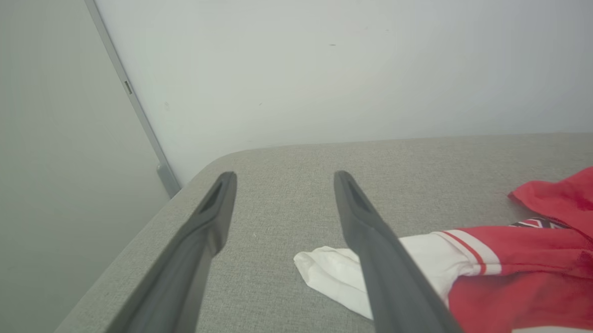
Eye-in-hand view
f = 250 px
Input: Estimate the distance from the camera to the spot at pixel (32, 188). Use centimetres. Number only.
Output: 48.2
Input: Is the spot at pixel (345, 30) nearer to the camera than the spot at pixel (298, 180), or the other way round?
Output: spot at pixel (298, 180)
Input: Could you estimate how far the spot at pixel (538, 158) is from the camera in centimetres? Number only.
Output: 32.0
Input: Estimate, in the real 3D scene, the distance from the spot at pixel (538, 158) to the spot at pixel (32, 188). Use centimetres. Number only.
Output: 89.4
